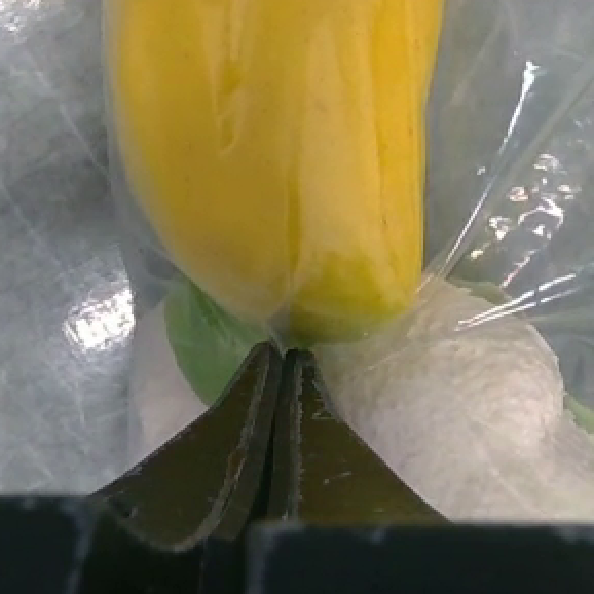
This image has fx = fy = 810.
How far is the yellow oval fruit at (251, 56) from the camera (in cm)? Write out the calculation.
Actual size ≈ 5.9 cm
Edge pixels: (107, 56), (434, 56)
Apparent size = 434 − 107 = 327 px
Distance = focal length × actual size / apparent size = 810 × 5.9 / 327 = 14.6 cm
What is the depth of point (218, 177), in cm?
14.1
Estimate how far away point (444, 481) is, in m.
0.149
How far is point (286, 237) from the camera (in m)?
0.138
